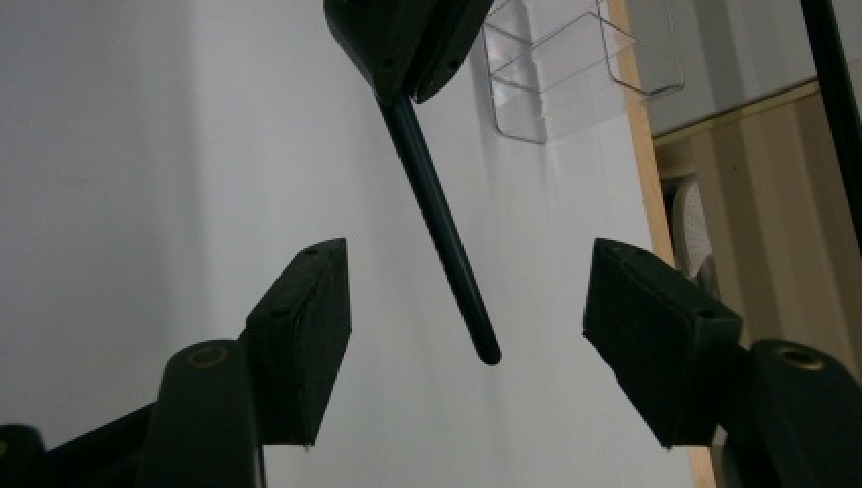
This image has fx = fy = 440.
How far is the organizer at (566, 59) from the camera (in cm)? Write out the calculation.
True size ≈ 11.6 cm
Edges: (487, 76), (675, 51)
Apparent size = √((675 - 487)² + (76 - 51)²) = 190 px
Depth = focal length × true size / apparent size = 440 × 11.6 / 190 = 26.9 cm
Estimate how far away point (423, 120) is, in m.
0.264
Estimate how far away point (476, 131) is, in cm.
29.3
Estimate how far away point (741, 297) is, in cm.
124.1
